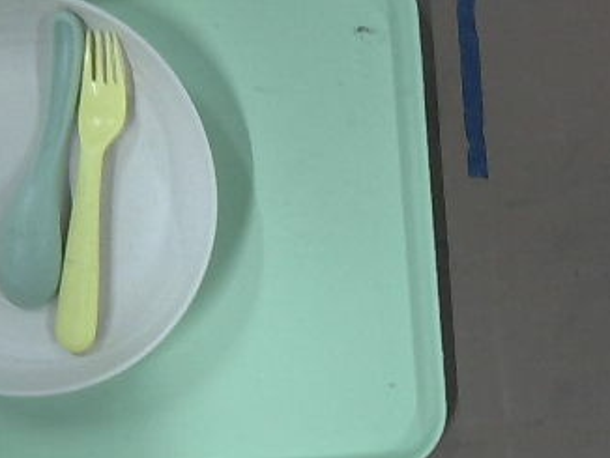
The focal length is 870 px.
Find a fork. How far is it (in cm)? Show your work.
Position in the image: (103, 81)
Edges: (77, 352), (110, 32)
Size in pixels = √((110 - 77)² + (352 - 32)²) = 322 px
True size ≈ 16.1 cm
Distance = focal length × true size / size in pixels = 870 × 16.1 / 322 = 43.5 cm
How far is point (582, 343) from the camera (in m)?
0.455
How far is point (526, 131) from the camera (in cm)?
44.5
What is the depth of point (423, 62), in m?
0.443
